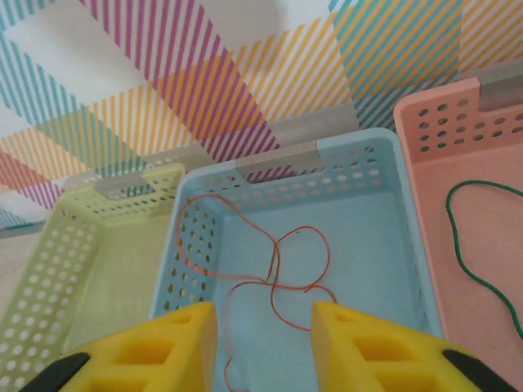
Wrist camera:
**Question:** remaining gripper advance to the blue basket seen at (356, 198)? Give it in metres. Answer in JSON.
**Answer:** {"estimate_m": 0.222}

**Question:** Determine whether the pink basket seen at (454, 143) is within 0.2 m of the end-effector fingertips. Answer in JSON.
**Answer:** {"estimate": false}

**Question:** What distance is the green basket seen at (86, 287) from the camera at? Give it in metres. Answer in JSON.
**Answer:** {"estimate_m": 0.427}

